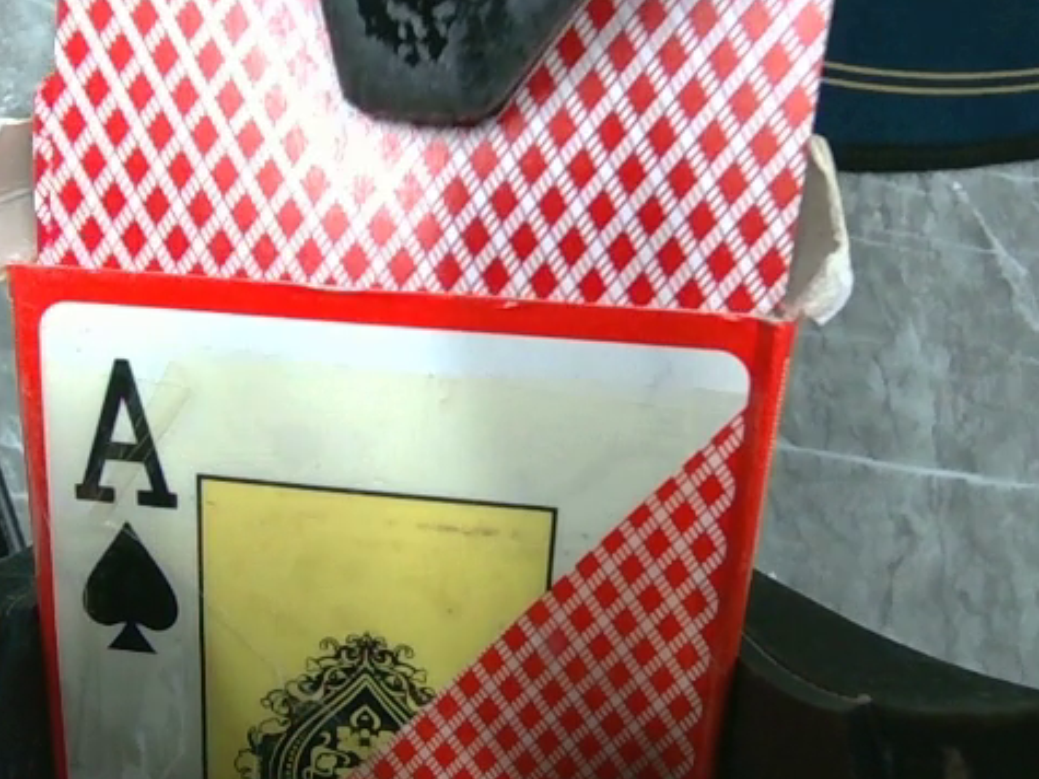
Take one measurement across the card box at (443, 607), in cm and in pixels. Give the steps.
Real size ≈ 6.2 cm
Endpoints: (42, 581), (740, 627)
Apparent size = sqrt((740 - 42)^2 + (627 - 581)^2) = 700 px
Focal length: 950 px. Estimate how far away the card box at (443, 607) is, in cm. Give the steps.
Distance from the camera = focal length * real size / apparent size = 950 * 6.2 / 700 = 8.4 cm
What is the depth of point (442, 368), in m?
0.077
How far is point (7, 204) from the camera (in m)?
0.082
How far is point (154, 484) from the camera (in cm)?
8.3
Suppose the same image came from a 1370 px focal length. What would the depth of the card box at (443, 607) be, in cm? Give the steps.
Distance from the camera = focal length * real size / apparent size = 1370 * 6.2 / 700 = 12.1 cm
